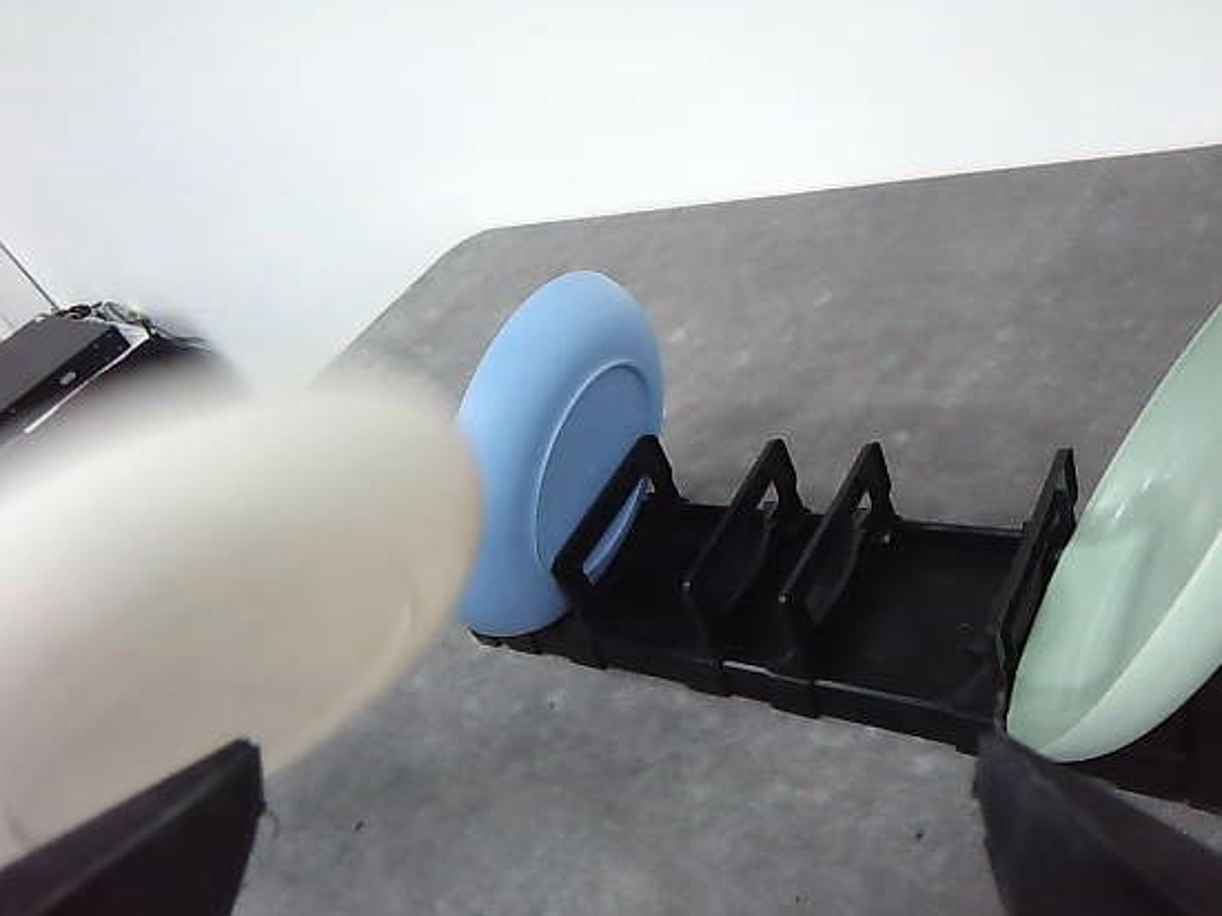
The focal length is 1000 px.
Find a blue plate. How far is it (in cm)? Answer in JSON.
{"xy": [564, 393], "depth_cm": 46.6}
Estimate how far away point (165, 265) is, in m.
1.608
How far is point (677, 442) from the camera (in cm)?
67.9
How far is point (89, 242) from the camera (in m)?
1.693
